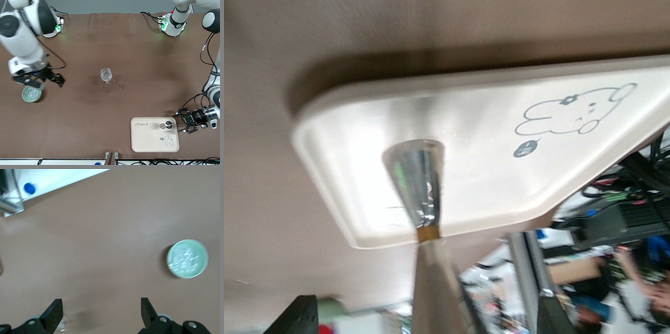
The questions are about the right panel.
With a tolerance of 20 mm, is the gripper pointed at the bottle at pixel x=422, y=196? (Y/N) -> N
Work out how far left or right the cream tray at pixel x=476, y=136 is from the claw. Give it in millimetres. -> right 26 mm
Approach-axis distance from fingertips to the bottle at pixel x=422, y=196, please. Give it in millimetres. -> 59 mm
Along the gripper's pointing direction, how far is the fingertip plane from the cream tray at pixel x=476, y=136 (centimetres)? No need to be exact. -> 8 cm
